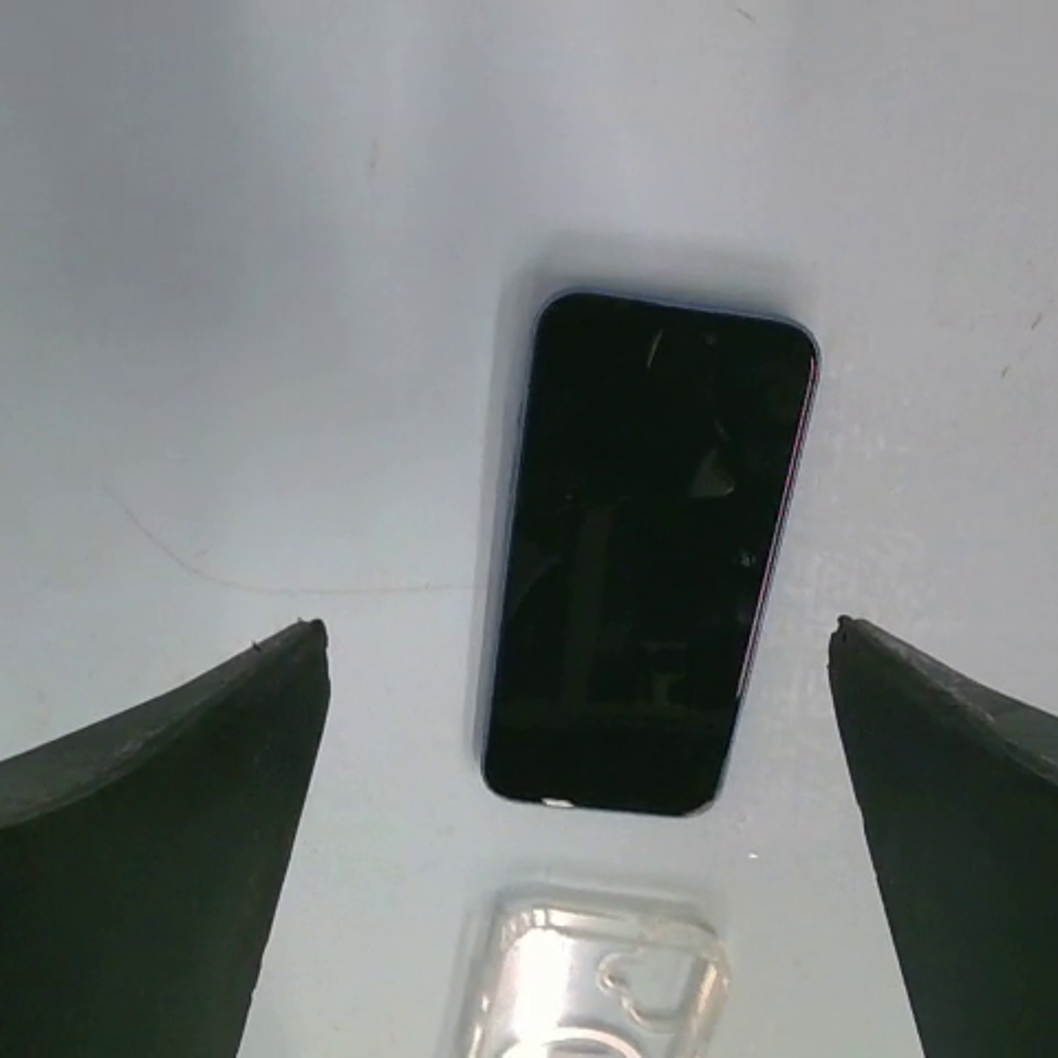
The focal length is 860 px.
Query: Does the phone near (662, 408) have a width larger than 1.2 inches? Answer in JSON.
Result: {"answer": true}
